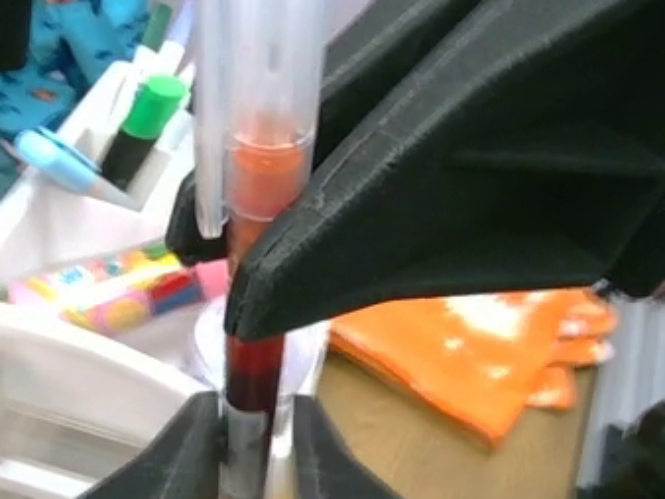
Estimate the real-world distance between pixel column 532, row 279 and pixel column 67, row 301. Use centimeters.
Looks like 26.2 centimeters.
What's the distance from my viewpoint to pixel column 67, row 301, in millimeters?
That's 345 millimeters.
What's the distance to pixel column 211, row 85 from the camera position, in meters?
0.088 meters or so.
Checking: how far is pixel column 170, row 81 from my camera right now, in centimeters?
Roughly 41.0 centimeters.
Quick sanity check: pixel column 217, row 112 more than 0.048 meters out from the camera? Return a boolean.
True
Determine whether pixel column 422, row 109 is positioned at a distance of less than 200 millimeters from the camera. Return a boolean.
True
